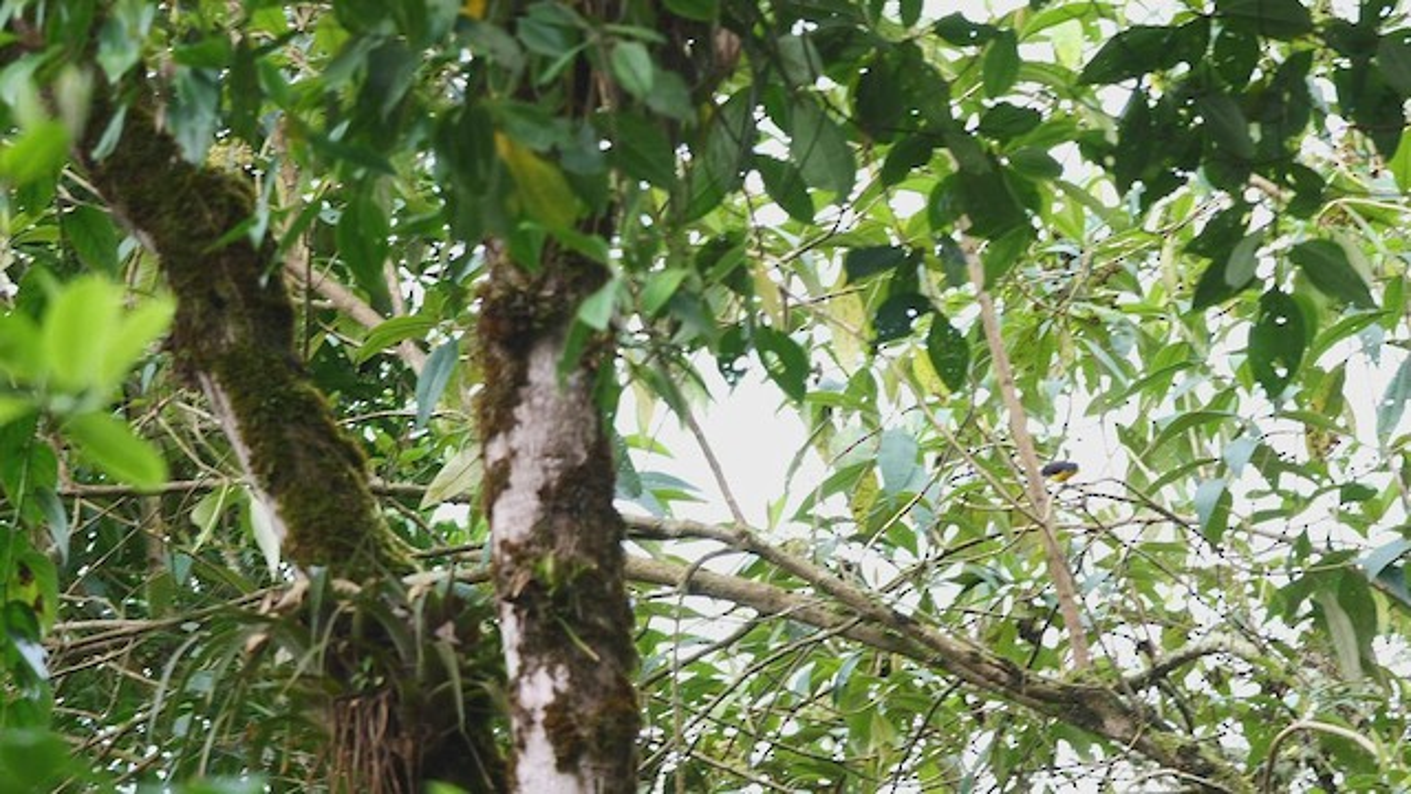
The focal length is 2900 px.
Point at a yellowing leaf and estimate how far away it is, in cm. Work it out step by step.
Position in the image: (539, 186)
Edge pixels: (497, 133), (572, 223)
Size in the image = √((572 − 497)² + (223 − 133)²) = 117 px
True size ≈ 14.4 cm
Distance from the camera = focal length × true size ÷ size in the image = 2900 × 14.4 ÷ 117 = 356.9 cm
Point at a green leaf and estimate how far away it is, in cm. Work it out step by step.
Position in the image: (367, 245)
Edge pixels: (356, 192), (382, 312)
Size in the image = √((382 − 356)² + (312 − 192)²) = 123 px
True size ≈ 16.8 cm
Distance from the camera = focal length × true size ÷ size in the image = 2900 × 16.8 ÷ 123 = 396.1 cm
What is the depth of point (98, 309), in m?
2.540
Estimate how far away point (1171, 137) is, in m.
4.699
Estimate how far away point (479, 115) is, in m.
3.623
